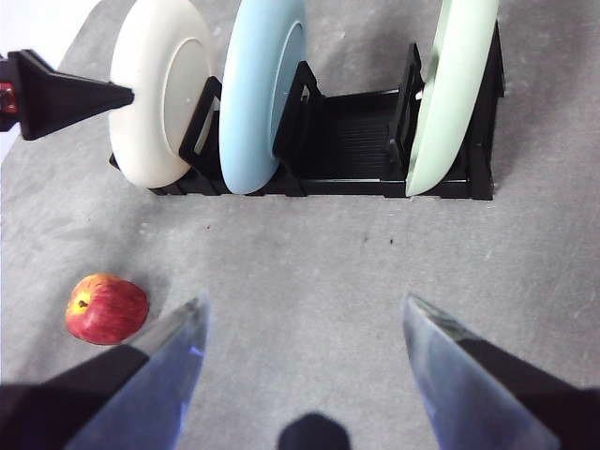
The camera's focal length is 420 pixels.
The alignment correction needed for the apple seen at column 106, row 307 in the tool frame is 19 centimeters left and 15 centimeters down.
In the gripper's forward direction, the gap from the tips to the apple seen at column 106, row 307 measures 24 centimeters.
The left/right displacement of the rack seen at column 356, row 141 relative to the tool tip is 5 centimeters right.
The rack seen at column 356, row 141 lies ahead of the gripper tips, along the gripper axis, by 32 centimeters.
